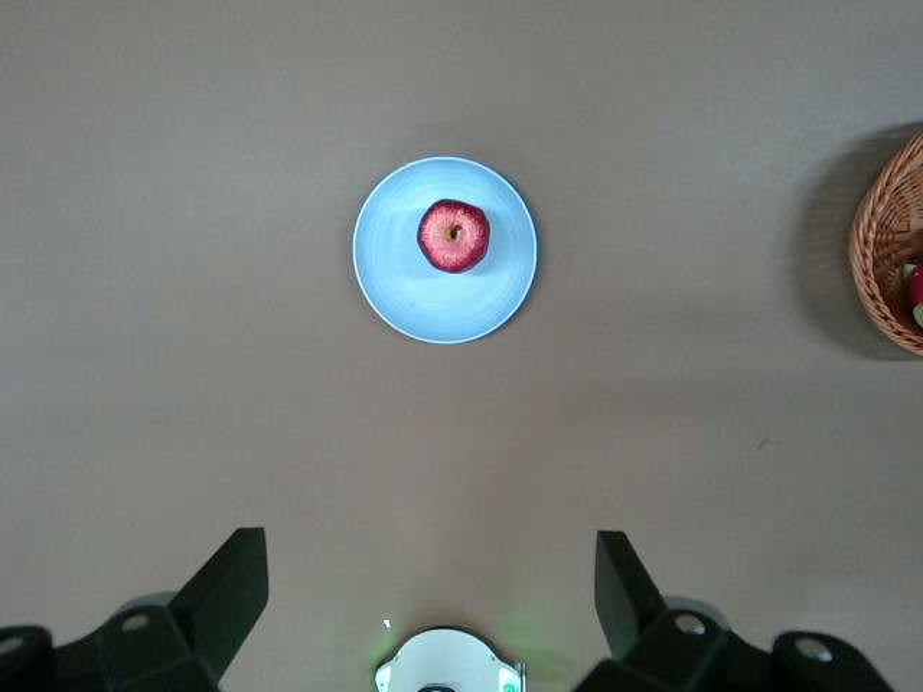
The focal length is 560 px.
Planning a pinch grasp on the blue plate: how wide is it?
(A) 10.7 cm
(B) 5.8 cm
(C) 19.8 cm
C
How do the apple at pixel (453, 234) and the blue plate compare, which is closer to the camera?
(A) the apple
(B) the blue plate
A
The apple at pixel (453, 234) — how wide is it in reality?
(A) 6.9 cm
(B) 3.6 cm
A
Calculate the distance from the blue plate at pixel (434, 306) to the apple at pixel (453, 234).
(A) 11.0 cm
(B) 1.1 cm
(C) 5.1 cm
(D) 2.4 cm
A
